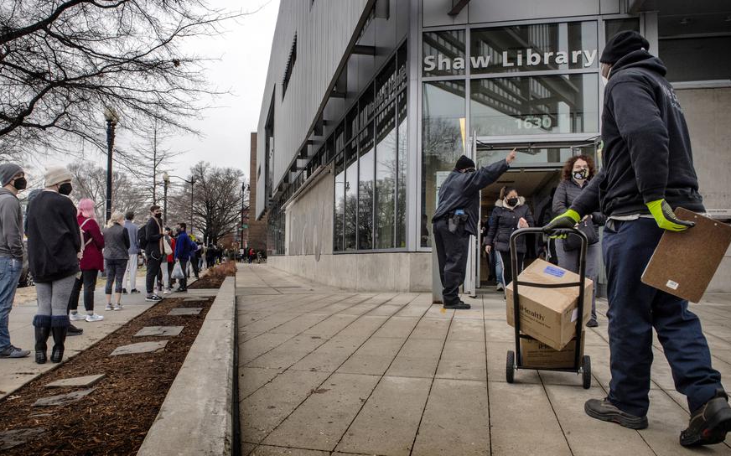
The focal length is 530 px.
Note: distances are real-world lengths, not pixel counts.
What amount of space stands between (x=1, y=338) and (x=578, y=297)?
204 inches

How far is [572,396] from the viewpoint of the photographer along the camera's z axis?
3.29 meters

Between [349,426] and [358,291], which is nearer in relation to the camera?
[349,426]

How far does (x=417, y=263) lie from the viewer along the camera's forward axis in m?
9.99

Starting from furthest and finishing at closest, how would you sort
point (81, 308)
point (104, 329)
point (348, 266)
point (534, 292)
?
1. point (348, 266)
2. point (81, 308)
3. point (104, 329)
4. point (534, 292)

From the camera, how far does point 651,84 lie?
2734 mm

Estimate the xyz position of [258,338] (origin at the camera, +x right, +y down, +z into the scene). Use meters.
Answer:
(-1.08, 1.11, 5.38)

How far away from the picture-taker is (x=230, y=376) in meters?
3.37

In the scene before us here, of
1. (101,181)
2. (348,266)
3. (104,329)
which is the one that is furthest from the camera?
(101,181)

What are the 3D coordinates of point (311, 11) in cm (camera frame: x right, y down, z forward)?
(-191, -766, 1875)

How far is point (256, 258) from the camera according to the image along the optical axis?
67.3m

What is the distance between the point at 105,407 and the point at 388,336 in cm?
274

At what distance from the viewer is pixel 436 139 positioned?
33.5ft

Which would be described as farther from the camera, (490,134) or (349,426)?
(490,134)

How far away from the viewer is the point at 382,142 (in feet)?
40.1

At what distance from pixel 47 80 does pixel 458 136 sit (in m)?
8.64

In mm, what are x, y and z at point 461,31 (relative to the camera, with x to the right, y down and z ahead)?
(1857, -3804, 10276)

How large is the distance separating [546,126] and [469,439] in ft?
27.6

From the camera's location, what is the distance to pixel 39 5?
10867 millimetres

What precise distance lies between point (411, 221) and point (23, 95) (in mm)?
8827

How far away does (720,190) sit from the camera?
408 inches

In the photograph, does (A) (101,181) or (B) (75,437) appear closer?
(B) (75,437)

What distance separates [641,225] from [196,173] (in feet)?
195
